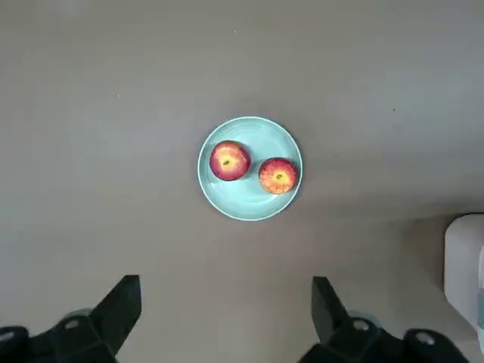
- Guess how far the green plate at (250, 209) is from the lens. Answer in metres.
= 0.58
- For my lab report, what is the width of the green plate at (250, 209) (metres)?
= 0.20
